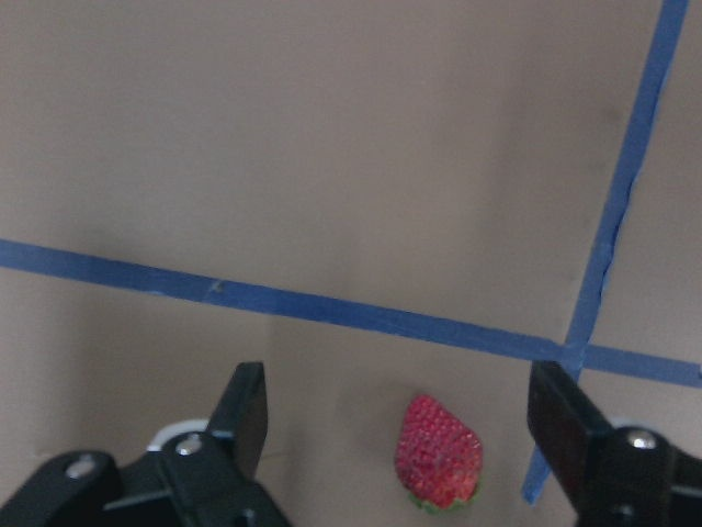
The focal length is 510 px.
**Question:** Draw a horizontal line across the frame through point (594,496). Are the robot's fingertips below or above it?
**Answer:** above

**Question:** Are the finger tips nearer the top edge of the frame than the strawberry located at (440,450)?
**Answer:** yes

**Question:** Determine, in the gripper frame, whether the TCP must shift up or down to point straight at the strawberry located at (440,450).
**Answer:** down

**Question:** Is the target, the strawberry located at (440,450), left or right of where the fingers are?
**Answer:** right

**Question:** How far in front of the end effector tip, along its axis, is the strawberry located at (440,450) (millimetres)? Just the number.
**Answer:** 13

